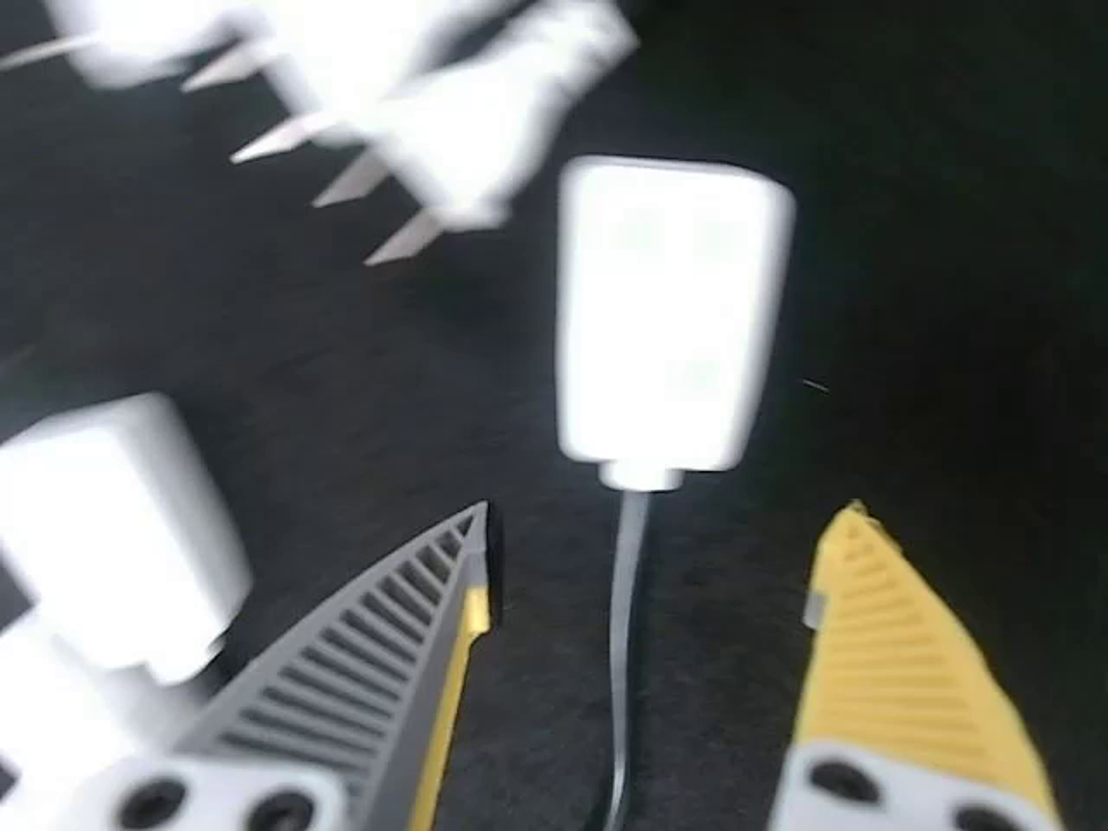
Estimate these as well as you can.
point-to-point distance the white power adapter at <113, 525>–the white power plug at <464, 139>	3.7 inches
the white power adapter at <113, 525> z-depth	5.7 inches
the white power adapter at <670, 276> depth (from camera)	4.6 inches
